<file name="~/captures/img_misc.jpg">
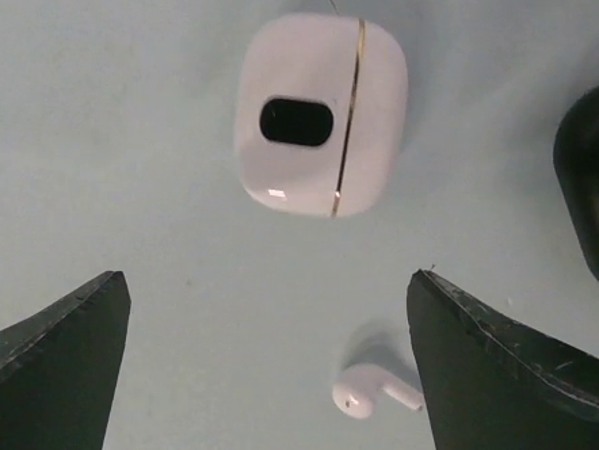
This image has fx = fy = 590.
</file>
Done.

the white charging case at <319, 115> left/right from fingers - right by 0.5 inches
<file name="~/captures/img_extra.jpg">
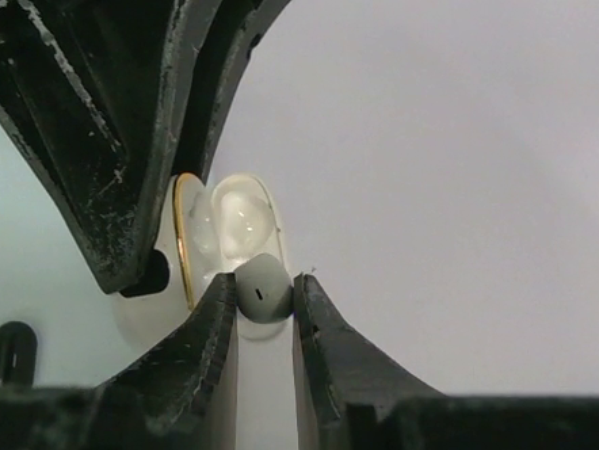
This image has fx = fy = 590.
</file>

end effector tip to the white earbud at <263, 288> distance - 0.3 inches
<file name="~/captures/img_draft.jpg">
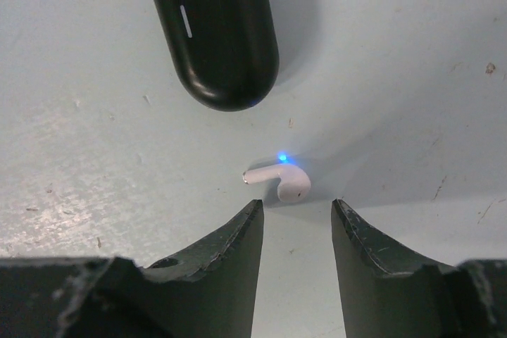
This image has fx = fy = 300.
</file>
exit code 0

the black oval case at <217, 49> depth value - 4.1 inches
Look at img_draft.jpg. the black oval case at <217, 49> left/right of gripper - left
